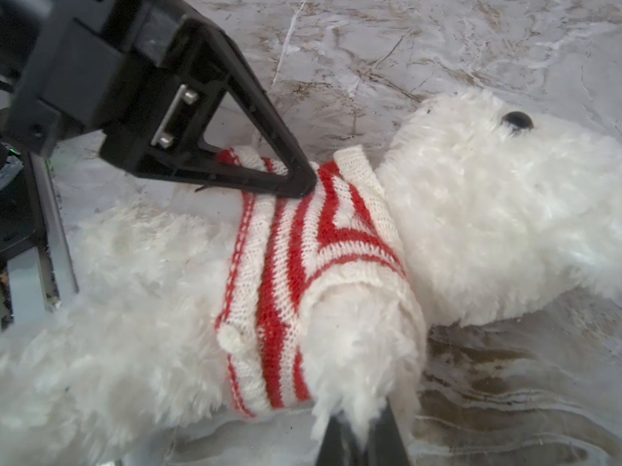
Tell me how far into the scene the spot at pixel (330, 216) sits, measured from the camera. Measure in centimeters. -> 14.7
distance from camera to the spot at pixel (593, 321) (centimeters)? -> 18.8
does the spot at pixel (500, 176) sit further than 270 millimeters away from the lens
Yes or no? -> No
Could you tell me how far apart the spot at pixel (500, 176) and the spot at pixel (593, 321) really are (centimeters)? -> 13.5
